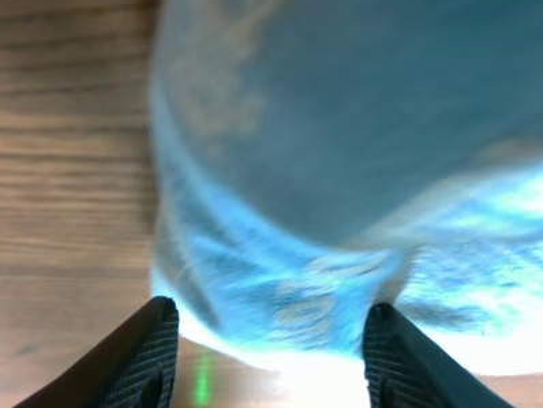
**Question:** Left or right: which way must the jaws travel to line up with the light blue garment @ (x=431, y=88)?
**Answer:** Right

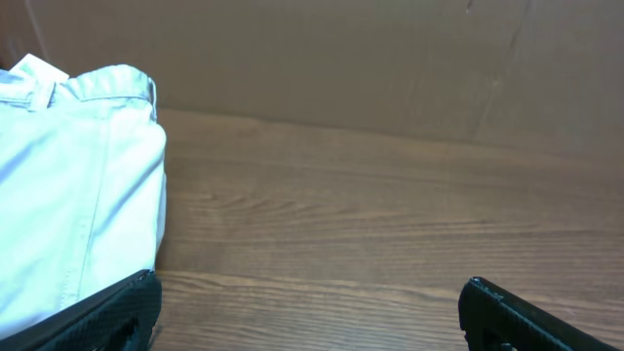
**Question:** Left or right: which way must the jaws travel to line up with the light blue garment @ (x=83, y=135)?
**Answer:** Left

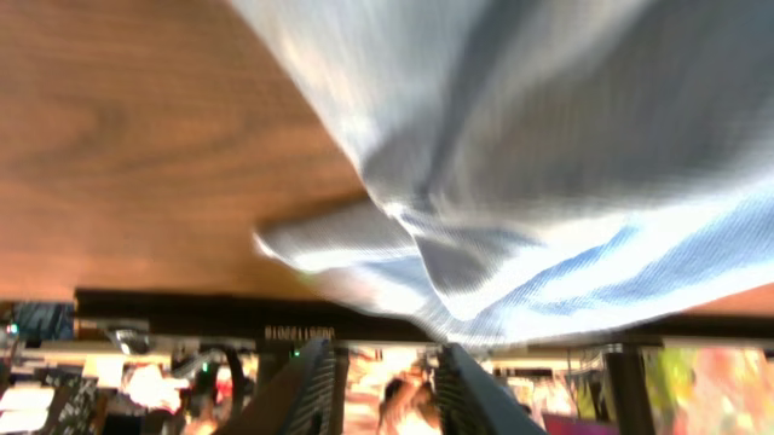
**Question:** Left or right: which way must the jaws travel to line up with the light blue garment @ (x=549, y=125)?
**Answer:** Right

